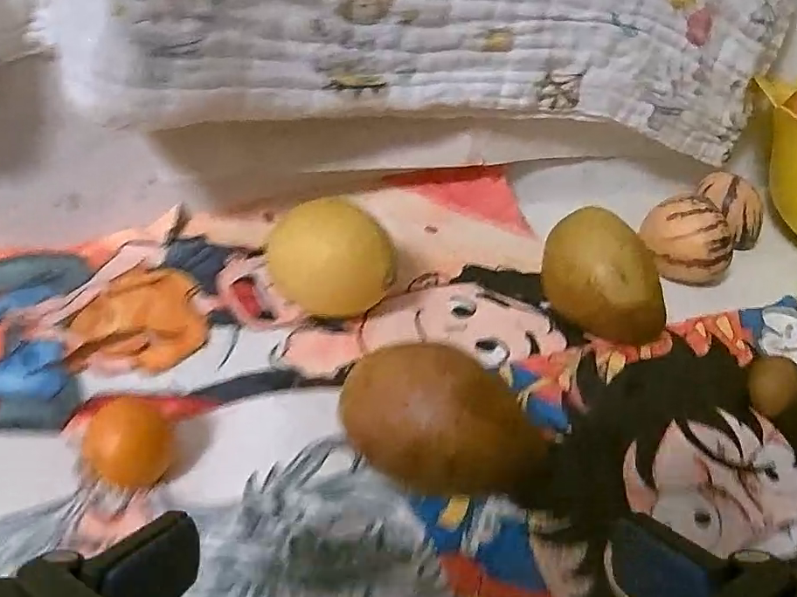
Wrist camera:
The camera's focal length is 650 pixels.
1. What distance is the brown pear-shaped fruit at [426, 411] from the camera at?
20.8 cm.
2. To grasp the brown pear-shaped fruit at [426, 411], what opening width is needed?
6.7 cm.
